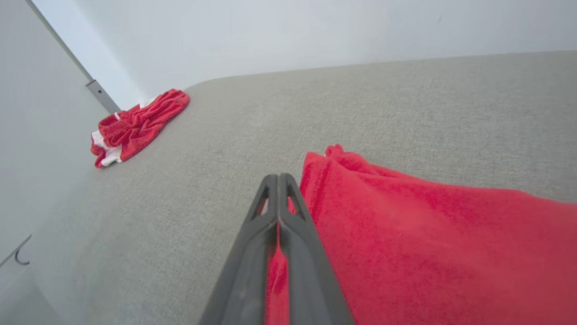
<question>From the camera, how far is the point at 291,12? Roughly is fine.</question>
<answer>Its depth is about 59 centimeters.</answer>
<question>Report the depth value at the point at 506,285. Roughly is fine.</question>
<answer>The camera is 10 centimeters from the point at 506,285.</answer>
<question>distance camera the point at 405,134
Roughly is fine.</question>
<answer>I'd estimate 25 centimeters.</answer>
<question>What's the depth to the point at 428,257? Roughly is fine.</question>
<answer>I'd say 12 centimeters.</answer>
